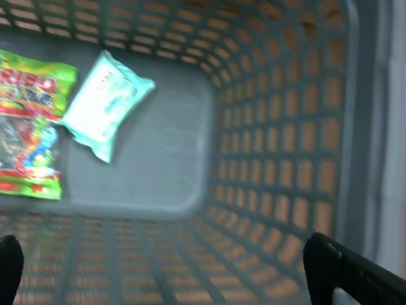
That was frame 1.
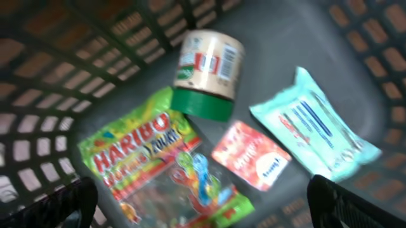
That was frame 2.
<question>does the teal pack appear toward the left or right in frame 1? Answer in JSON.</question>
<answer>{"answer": "left"}</answer>
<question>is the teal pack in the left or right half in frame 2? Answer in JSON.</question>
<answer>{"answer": "right"}</answer>
